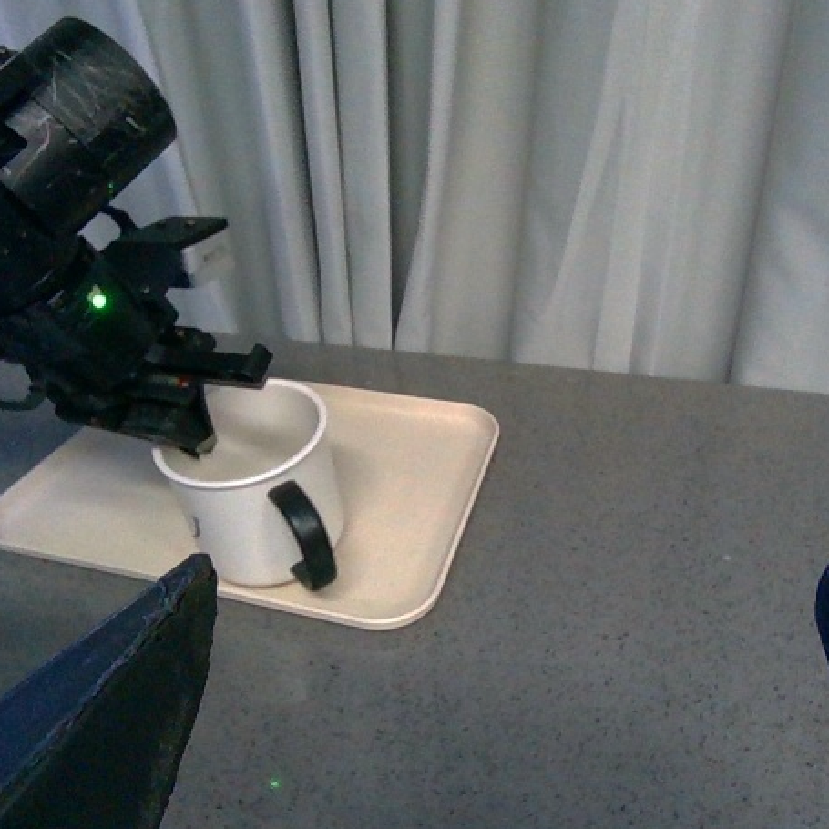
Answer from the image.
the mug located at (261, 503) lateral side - Left.
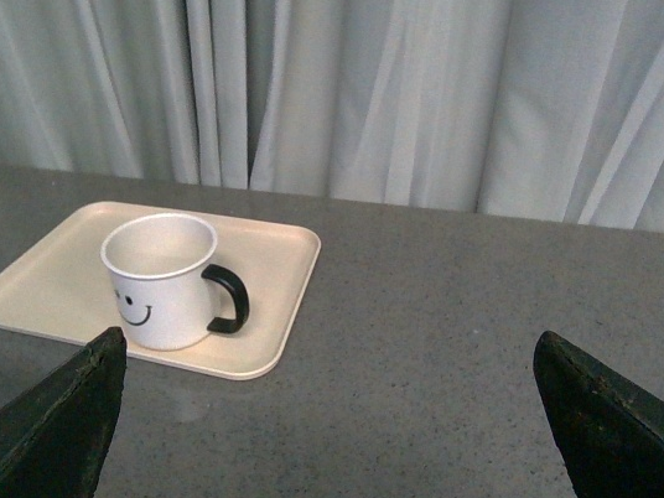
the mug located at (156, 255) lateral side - Left.
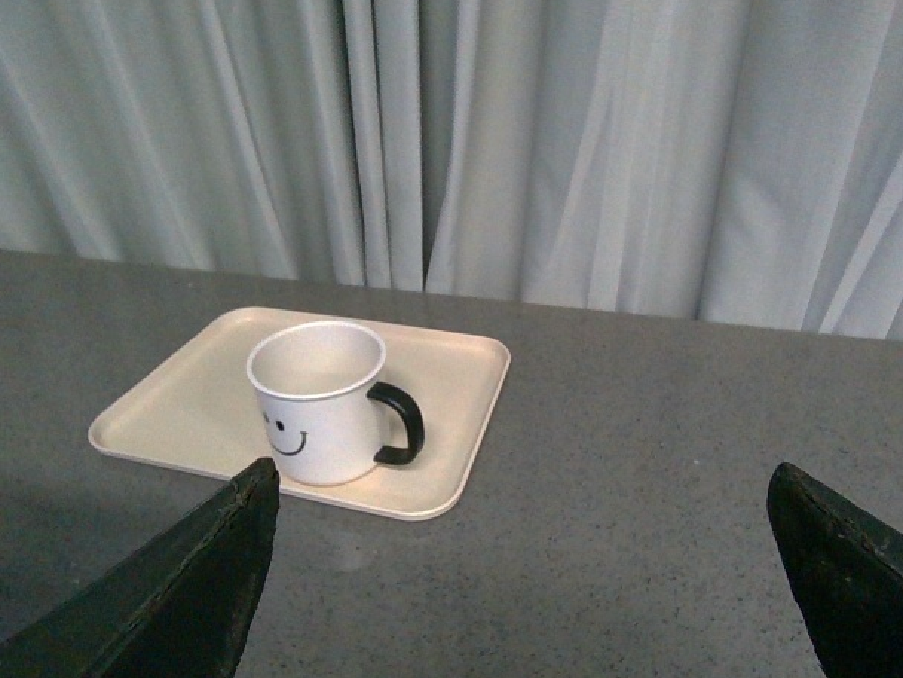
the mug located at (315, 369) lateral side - Left.
